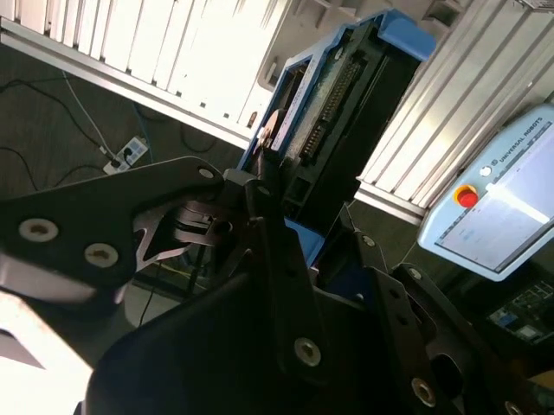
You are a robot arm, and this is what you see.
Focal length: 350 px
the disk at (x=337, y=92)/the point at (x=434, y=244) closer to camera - the disk at (x=337, y=92)
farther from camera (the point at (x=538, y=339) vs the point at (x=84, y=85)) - the point at (x=538, y=339)
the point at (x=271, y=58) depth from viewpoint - 50 cm
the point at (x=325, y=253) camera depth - 13 cm
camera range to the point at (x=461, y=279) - 185 cm
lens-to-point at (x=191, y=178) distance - 10 cm
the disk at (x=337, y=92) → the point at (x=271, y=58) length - 42 cm
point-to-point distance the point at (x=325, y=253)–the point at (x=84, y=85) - 153 cm
